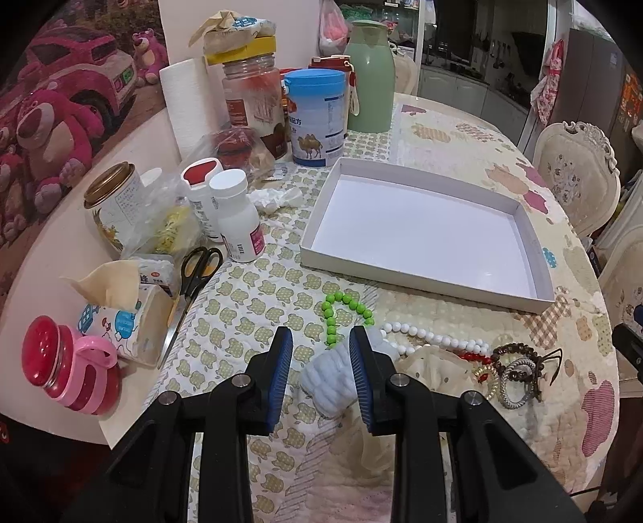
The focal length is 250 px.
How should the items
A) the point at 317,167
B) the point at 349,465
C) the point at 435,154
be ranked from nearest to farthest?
the point at 349,465
the point at 317,167
the point at 435,154

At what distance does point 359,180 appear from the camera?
39.1 cm

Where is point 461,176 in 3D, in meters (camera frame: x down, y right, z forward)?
(-0.189, 0.280, 0.412)

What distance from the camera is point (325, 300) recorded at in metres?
0.27

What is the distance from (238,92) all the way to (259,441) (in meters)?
0.49

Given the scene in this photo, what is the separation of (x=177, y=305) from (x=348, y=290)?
0.667 ft

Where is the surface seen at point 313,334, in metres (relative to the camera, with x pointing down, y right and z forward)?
(0.064, -0.008, 0.243)

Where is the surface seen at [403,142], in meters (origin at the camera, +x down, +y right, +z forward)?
(-0.292, 0.186, 0.489)

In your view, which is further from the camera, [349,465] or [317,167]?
[317,167]

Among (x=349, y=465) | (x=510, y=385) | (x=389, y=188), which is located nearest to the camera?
(x=349, y=465)

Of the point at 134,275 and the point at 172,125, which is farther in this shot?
the point at 172,125

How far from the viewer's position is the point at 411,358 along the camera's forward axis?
0.20 metres

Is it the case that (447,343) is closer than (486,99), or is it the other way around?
(447,343)

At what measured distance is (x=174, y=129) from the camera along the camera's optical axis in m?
0.32

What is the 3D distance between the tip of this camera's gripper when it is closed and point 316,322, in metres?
0.12

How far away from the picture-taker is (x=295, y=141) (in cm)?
39.3

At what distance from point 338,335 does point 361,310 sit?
0.04 m

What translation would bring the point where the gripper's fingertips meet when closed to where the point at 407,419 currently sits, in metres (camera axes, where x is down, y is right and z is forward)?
(0.008, 0.025, -0.071)

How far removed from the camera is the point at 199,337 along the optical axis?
236mm

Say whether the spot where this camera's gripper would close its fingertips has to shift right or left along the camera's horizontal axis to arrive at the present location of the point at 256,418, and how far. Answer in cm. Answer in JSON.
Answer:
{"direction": "left", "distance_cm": 2.0}

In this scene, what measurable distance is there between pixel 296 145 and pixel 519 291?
1.401 feet

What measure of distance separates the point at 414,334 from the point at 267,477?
200 mm

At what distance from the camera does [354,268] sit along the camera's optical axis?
0.26 m

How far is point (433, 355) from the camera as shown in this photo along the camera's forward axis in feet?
0.62

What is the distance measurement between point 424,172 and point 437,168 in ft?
0.33

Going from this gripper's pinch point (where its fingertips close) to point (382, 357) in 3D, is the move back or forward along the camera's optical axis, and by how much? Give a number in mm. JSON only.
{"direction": "back", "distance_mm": 35}

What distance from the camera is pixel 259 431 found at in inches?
2.59
